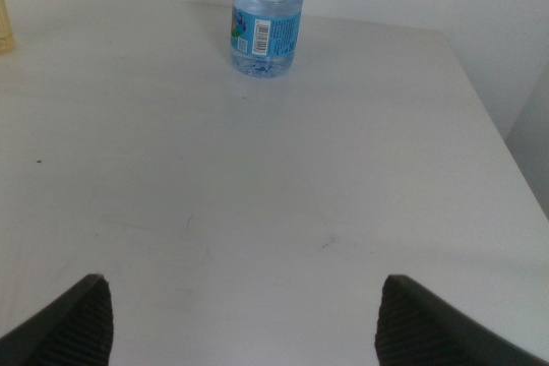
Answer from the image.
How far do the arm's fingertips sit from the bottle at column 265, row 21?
Close to 366 mm.
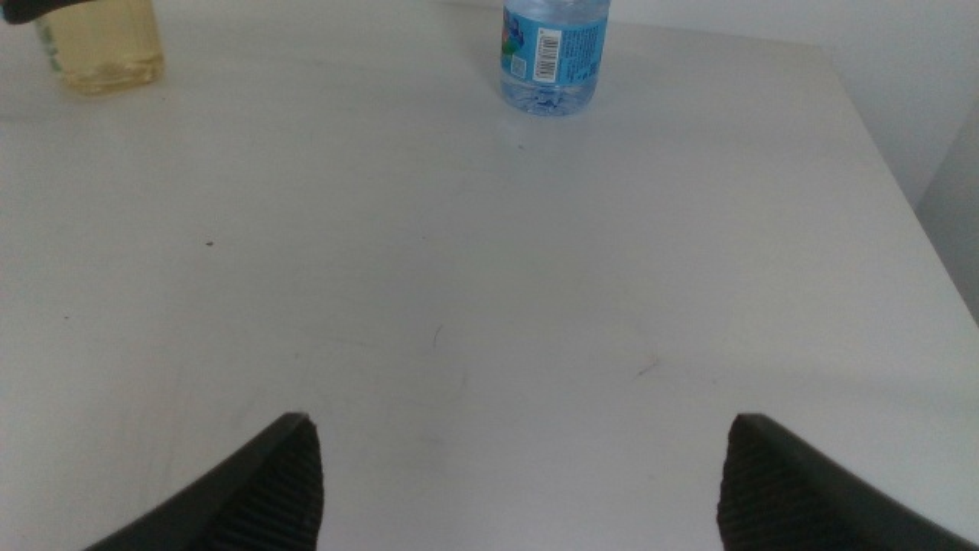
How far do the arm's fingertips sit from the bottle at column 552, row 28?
Close to 366 mm.
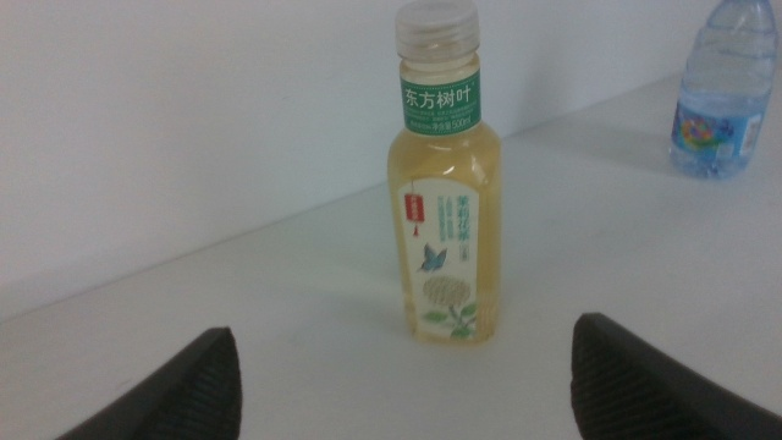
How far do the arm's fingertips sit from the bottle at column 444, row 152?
Close to 175 mm.
